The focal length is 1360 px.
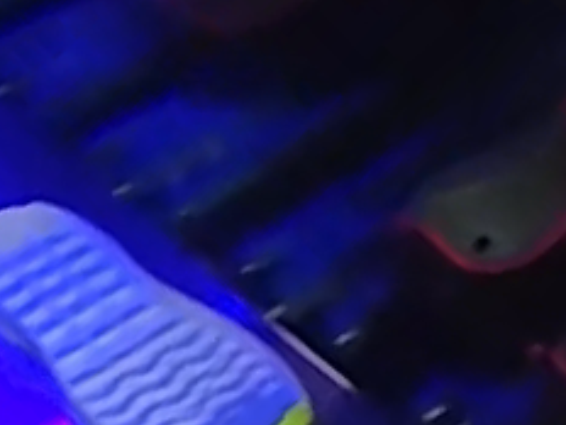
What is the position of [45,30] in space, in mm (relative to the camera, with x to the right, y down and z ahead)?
(-158, -121, 910)

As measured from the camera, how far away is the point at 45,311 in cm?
64.0

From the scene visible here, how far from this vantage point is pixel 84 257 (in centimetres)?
66.6

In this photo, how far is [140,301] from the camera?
2.107ft

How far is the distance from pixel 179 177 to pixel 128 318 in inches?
6.24

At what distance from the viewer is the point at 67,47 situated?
2.901 feet

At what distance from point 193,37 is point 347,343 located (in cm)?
26.7

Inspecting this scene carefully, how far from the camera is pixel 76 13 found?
0.916m

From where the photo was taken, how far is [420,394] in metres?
0.637

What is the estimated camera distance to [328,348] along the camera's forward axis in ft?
2.178

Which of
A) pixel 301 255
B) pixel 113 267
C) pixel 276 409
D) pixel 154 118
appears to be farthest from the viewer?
pixel 154 118

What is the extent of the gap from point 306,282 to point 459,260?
116 mm

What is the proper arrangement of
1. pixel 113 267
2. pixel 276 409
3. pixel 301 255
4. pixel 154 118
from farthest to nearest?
pixel 154 118 → pixel 301 255 → pixel 113 267 → pixel 276 409

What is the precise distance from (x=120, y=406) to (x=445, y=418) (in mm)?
149

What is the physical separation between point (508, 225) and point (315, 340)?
0.397 ft

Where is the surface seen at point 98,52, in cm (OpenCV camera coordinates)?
(-11.7, -10.2, 87.4)

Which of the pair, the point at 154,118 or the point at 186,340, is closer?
the point at 186,340

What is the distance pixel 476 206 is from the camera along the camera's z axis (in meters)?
0.621

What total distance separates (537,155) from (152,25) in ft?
1.085

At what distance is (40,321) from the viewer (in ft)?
2.083

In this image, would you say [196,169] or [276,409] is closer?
[276,409]

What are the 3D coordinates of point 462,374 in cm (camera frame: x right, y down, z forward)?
(8.5, 7.7, 63.9)
